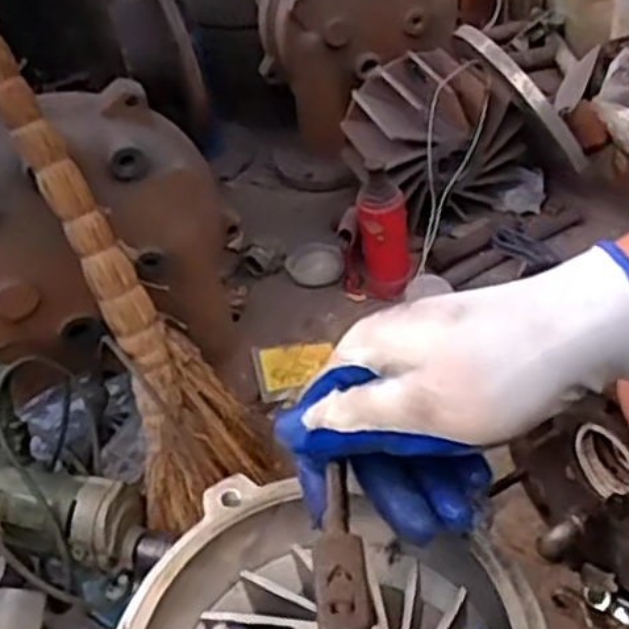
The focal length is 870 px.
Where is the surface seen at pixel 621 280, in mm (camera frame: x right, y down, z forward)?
(125, -14, 346)

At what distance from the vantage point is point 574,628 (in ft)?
2.700

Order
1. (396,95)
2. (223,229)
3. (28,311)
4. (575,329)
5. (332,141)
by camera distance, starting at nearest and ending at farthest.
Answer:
(575,329) < (28,311) < (223,229) < (396,95) < (332,141)

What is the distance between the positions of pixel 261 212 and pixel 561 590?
0.777 metres

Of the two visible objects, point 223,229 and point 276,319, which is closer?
point 223,229

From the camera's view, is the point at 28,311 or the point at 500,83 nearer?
the point at 28,311

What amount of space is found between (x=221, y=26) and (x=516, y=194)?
55.4 centimetres

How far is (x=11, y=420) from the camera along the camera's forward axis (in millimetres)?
896

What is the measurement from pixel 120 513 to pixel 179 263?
0.285m

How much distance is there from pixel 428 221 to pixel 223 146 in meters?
0.455

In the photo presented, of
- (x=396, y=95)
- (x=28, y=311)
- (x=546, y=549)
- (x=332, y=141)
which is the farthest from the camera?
(x=332, y=141)

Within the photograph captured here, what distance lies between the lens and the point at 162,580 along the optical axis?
1.391ft

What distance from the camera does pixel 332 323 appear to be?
115.7 centimetres

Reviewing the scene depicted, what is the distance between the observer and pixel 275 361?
1.108 meters

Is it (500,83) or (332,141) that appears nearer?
(500,83)

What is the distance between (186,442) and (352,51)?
0.684 m

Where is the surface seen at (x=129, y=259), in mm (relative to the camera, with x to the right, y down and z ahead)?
(-179, -53, 853)

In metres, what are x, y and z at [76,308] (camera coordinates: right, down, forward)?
(-0.251, -0.007, 0.940)

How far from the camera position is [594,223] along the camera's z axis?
1.220 metres

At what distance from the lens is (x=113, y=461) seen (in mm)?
951

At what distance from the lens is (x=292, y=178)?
1390 millimetres

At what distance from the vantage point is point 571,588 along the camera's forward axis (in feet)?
2.784

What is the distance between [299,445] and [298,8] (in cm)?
100.9
